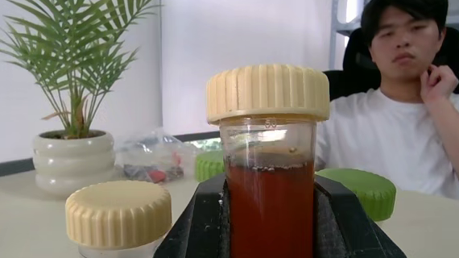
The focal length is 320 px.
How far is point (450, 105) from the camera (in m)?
0.729
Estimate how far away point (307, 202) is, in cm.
7.8
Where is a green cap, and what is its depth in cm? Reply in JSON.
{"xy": [373, 189], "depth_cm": 12.5}
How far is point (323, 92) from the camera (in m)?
0.077
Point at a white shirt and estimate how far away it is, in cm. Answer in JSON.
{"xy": [379, 135], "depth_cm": 82.0}
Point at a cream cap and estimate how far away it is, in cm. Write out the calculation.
Pixel: (121, 214)
Endpoints: (66, 214), (171, 214)
Apparent span = 171 - 66 = 105 px
Actual span ≈ 3.3 cm
Depth = focal length * actual span / apparent span = 320 * 3.3 / 105 = 10.1 cm
